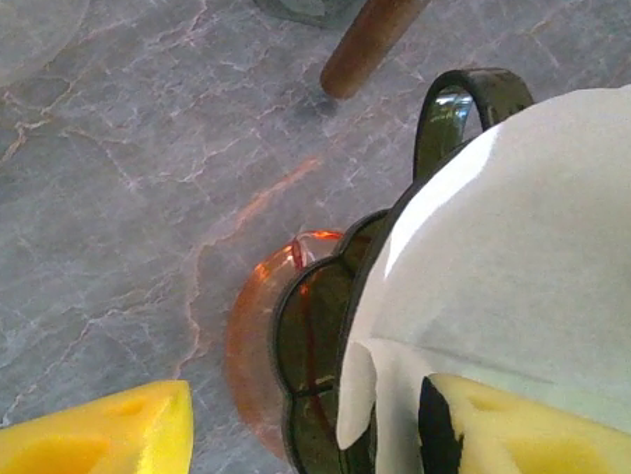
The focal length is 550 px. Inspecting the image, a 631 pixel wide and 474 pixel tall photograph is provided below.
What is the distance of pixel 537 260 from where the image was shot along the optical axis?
11.2 centimetres

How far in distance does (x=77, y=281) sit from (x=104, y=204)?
3.5 cm

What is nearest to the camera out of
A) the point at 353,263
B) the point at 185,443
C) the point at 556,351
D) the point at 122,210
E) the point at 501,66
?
the point at 185,443

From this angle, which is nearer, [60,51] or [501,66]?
[60,51]

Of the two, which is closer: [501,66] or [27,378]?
[27,378]

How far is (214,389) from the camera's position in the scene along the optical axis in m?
0.24

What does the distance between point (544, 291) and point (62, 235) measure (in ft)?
0.64

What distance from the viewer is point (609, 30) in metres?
0.33

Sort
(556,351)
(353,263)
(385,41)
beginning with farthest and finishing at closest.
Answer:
(385,41) → (353,263) → (556,351)

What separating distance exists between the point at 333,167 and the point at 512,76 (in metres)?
0.15

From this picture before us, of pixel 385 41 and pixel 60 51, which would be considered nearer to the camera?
pixel 385 41

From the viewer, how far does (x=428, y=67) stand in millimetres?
295

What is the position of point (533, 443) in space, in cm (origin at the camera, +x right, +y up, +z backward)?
(2.8, -2.7, -7.3)

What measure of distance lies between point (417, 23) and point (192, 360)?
21.1cm

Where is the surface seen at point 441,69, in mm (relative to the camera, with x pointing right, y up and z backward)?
(69, 92, -297)

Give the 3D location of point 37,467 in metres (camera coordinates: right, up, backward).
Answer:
(-0.036, -0.030, -0.072)

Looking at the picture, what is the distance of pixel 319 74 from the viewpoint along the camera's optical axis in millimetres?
277

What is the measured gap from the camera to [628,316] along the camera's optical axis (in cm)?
12.0

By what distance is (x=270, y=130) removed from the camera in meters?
0.27

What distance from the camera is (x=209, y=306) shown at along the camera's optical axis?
9.72 inches

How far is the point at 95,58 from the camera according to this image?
0.25 metres

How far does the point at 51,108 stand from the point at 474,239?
8.22 inches
